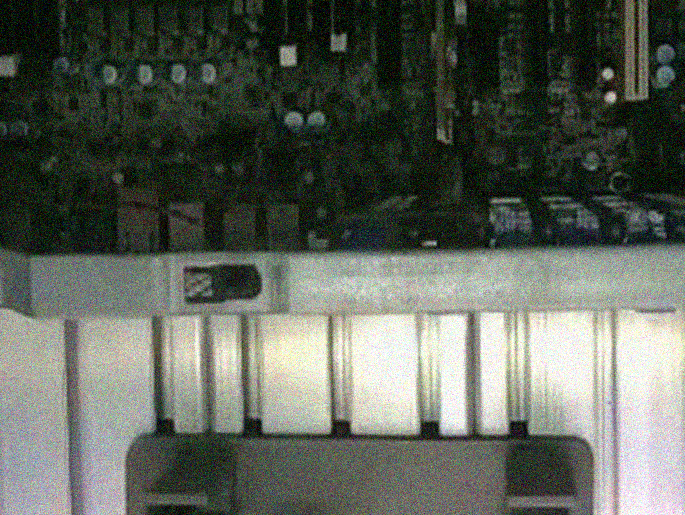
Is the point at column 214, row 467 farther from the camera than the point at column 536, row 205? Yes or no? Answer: Yes
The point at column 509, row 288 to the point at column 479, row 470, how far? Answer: Around 198 millimeters
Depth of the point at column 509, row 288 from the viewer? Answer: Around 233 millimeters
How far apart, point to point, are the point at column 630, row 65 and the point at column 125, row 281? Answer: Around 215 millimeters
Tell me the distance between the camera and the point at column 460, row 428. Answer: Around 414 millimeters
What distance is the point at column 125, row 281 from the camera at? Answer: Around 249 millimeters
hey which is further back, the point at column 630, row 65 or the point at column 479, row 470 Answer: The point at column 479, row 470
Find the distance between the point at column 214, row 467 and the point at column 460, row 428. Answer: Around 108 millimeters
